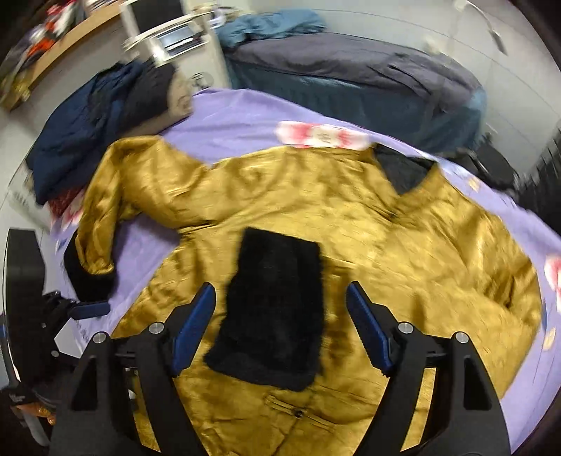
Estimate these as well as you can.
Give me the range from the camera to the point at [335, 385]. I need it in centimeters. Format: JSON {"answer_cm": 17.4}
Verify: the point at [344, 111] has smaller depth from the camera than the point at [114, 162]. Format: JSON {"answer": false}
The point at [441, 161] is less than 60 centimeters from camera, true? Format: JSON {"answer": true}
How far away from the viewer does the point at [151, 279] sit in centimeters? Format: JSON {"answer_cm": 25.3}
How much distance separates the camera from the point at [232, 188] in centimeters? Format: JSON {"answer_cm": 28.2}
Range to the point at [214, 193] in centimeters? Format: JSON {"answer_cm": 27.4}
